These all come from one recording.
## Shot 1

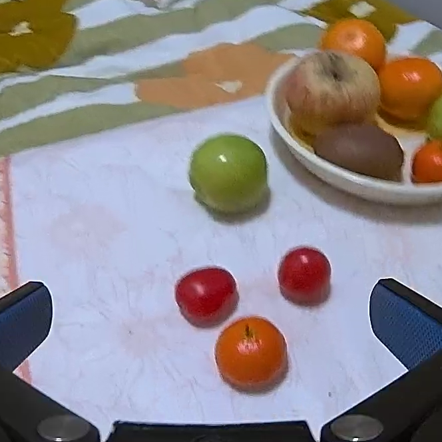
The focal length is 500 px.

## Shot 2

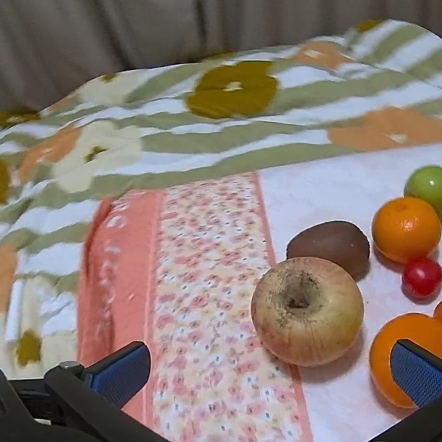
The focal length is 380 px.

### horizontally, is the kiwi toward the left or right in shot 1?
right

